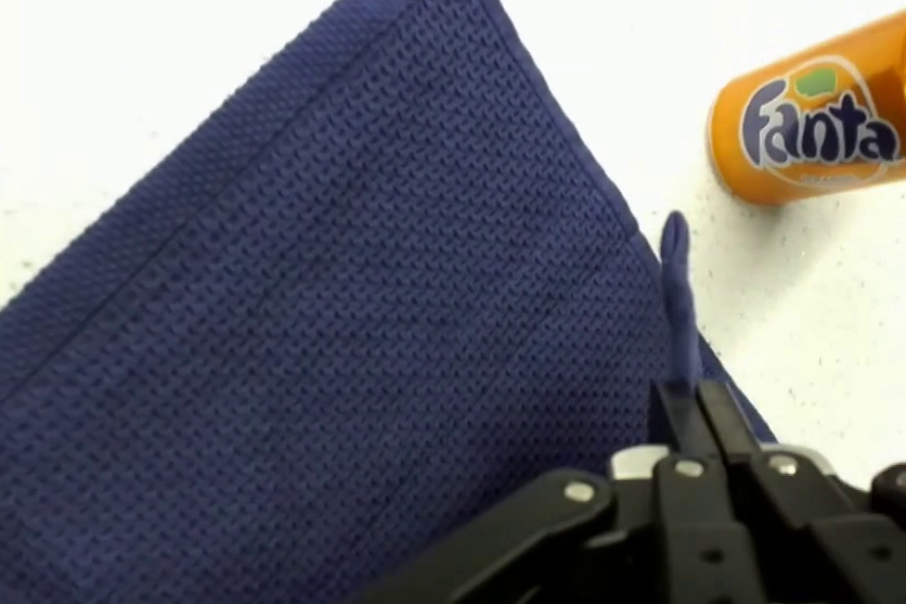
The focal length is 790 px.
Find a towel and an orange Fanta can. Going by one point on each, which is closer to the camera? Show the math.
Towel: at (302, 293), depth ≈ 24.9 cm
Orange Fanta can: at (812, 119), depth ≈ 27.9 cm
Comparison: 24.9 < 27.9
Closer: towel
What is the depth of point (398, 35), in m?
0.262
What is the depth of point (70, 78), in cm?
22.0
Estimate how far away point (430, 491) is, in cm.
27.2
